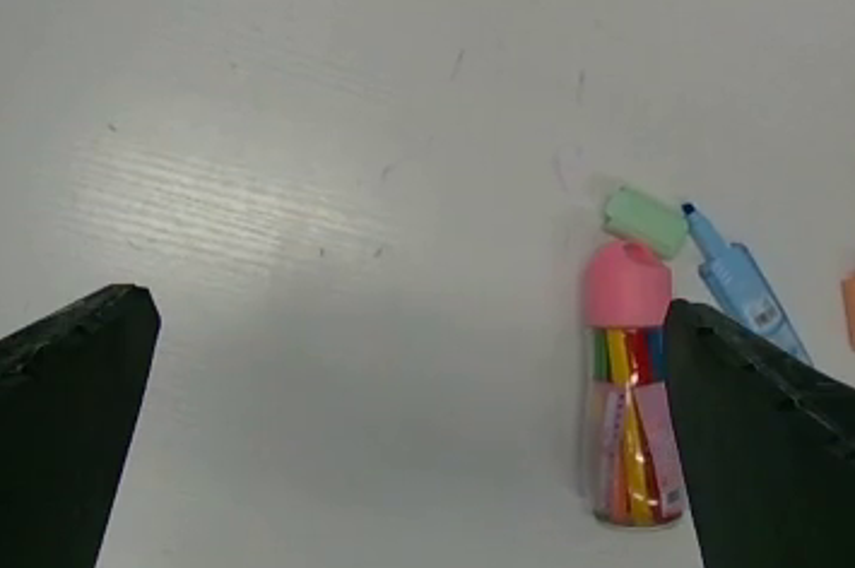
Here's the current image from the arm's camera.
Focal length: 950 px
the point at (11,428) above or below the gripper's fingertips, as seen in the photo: below
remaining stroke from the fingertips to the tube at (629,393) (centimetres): 13
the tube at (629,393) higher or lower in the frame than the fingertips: lower
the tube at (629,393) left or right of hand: right
